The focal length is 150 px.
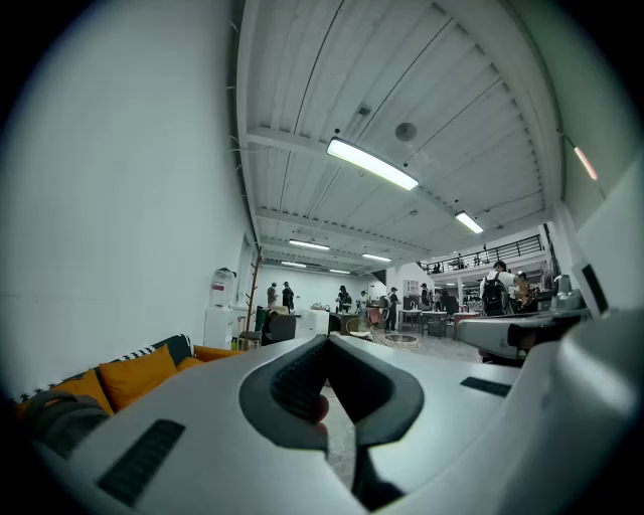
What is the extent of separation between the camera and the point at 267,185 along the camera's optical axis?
2.481 metres

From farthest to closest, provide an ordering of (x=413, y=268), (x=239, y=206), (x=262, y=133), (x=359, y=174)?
(x=413, y=268)
(x=239, y=206)
(x=359, y=174)
(x=262, y=133)

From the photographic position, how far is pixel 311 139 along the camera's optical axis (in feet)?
5.271

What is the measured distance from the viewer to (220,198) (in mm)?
1610

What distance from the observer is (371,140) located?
152.1cm

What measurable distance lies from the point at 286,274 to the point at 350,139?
4.846 m

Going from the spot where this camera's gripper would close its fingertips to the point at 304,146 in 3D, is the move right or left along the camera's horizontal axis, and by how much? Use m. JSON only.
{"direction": "left", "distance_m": 0.240}

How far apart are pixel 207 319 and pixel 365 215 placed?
334.9cm

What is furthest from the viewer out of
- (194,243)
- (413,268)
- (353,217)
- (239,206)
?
(413,268)

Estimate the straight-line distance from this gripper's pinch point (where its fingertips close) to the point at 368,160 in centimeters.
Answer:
180.9

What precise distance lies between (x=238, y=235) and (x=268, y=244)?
204.3 cm

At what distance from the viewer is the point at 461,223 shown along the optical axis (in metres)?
2.865

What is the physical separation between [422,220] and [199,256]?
4.047 meters

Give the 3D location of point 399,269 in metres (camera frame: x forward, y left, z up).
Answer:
(5.118, -2.717, -0.390)

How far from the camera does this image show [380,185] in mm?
2280

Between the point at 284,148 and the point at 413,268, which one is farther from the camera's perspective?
the point at 413,268

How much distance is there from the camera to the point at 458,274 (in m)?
4.543

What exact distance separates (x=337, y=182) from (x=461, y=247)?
4.251m

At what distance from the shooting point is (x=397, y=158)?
1.713 metres

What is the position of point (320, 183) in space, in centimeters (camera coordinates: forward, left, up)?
(240.1, 6.1, 125.6)

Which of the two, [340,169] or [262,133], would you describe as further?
[340,169]

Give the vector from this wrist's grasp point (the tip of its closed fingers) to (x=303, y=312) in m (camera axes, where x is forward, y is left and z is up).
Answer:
(5.525, 0.806, -2.033)

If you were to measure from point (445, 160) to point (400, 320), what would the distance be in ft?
16.246

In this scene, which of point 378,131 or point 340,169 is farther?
point 340,169

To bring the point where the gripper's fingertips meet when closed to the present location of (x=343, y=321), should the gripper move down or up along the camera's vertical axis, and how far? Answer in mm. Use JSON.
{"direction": "down", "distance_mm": 1401}

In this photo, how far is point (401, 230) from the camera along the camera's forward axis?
372.8 cm

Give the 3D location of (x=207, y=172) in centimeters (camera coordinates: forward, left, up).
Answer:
(114.9, 112.9, 83.5)
